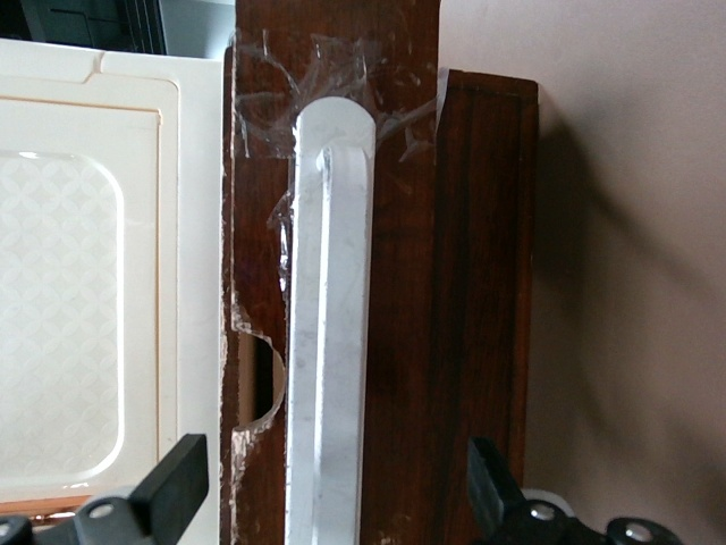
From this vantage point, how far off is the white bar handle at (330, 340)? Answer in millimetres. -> 145 millimetres.
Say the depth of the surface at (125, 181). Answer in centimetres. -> 27.6 centimetres.
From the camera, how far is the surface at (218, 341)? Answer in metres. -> 0.289 metres.
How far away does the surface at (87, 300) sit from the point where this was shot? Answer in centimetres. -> 27.7 centimetres.
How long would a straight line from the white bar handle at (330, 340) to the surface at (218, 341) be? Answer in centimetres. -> 16.9 centimetres.
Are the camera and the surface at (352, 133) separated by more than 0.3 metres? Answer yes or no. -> No.
